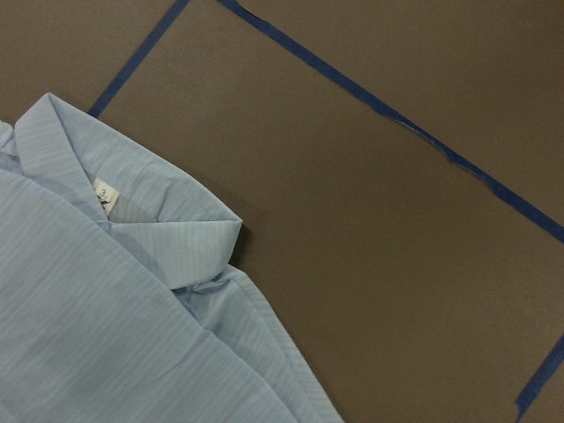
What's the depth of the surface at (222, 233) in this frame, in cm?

31.8 cm

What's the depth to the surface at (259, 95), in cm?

33.1 cm

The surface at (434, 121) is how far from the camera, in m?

0.317 m

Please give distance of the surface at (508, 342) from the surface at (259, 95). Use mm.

265 mm

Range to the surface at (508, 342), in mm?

294 mm

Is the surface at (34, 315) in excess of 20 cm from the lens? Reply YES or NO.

YES

